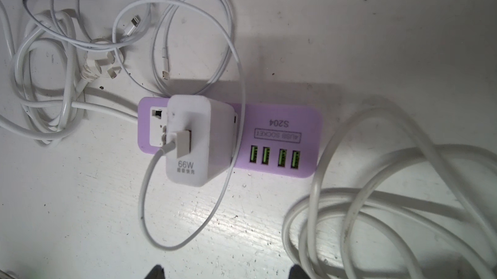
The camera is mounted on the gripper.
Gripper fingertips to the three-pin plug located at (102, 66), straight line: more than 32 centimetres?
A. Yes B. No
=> B
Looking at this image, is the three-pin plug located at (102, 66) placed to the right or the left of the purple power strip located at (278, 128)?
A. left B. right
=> A
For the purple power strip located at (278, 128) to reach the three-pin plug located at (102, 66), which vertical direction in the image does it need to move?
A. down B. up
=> B
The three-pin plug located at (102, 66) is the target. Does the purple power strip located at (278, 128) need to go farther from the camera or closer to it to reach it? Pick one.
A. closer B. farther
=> B
